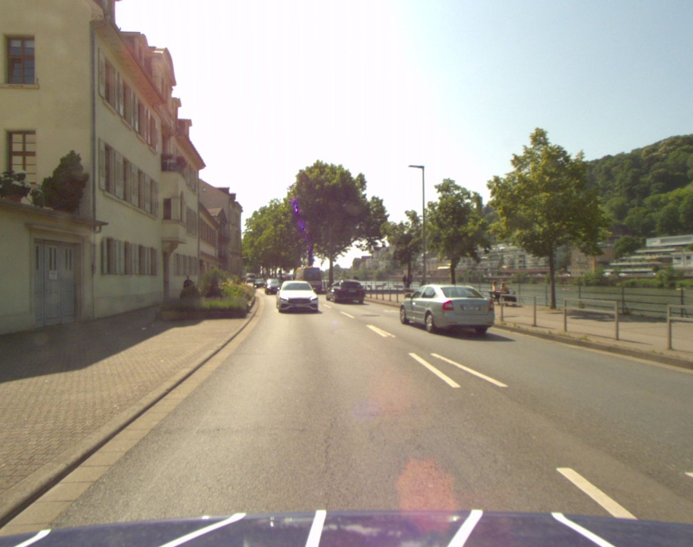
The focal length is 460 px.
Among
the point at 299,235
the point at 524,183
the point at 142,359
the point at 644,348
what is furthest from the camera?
the point at 299,235

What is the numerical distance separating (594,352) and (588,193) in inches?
421

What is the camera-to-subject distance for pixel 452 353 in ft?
37.7

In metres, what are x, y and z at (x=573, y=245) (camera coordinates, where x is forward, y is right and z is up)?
(20.52, 9.80, 1.18)

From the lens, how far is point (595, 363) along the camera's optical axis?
1057 cm

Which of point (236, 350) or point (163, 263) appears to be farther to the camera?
point (163, 263)

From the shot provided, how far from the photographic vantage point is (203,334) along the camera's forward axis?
13.0 meters

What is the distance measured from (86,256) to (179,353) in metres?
8.77

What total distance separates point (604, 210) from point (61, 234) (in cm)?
1982

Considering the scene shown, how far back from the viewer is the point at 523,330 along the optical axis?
16.0 metres

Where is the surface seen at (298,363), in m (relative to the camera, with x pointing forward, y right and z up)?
(9.11, -0.96, -1.79)

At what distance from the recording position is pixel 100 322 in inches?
662

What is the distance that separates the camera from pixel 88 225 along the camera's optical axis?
1562 cm

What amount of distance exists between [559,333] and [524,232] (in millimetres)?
5814

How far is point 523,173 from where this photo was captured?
816 inches

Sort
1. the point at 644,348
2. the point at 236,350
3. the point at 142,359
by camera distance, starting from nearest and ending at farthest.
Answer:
the point at 142,359 < the point at 236,350 < the point at 644,348

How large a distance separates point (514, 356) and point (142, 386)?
27.9 feet

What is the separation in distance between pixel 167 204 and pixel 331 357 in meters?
22.4

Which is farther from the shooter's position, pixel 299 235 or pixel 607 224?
pixel 299 235

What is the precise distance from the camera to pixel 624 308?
1765 centimetres

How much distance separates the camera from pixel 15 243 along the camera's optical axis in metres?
12.6

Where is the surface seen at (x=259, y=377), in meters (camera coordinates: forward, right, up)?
(7.74, -1.48, -1.78)

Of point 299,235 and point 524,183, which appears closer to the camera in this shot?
point 524,183
